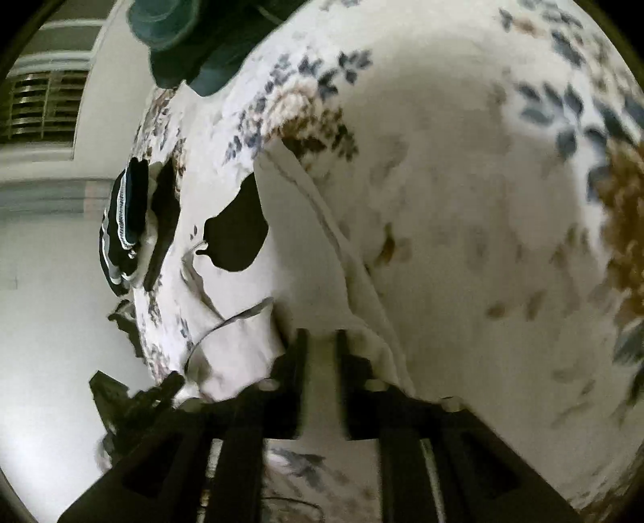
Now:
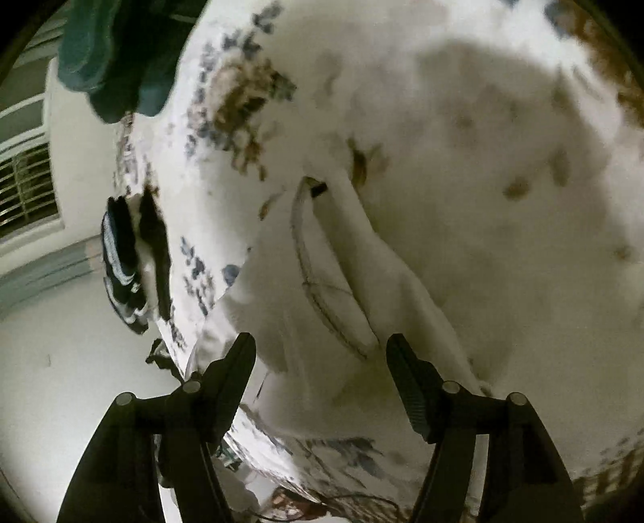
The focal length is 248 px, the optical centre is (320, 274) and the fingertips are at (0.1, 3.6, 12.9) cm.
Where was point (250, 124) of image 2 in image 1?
[303, 161]
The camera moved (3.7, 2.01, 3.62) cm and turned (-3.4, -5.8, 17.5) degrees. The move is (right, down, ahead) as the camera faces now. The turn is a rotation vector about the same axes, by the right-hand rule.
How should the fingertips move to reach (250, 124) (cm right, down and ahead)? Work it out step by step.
Match in image 1: (303, 161)
Lens distortion: too large to triangulate
Estimated depth ≈ 20.5 cm
Right of the camera ≈ -6.8 cm
Down from the camera ≈ -14.7 cm
Offset = (right, down, depth) − fingertips = (-6.8, -14.7, 20.5) − (0.1, 3.6, 12.9) = (-6.9, -18.3, 7.6) cm
Would closing now pinch that exact spot? no
